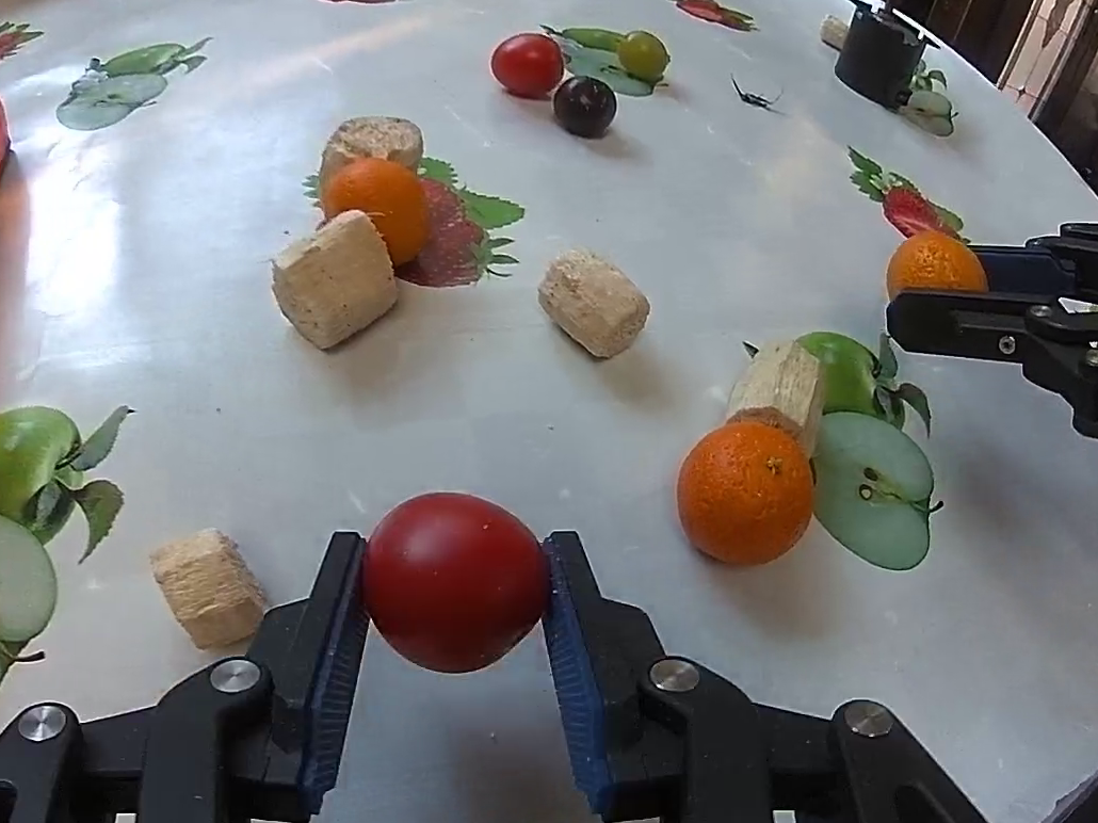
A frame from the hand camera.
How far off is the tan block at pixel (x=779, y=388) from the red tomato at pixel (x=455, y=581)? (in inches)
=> approx. 4.4in
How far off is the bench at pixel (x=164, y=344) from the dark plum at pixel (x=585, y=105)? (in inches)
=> approx. 7.7in
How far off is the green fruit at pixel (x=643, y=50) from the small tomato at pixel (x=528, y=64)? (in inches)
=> approx. 3.2in
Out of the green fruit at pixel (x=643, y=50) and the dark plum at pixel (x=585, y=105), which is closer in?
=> the dark plum
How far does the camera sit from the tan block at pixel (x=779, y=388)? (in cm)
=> approx. 16.2cm
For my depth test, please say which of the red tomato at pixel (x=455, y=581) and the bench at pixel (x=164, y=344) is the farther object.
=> the bench
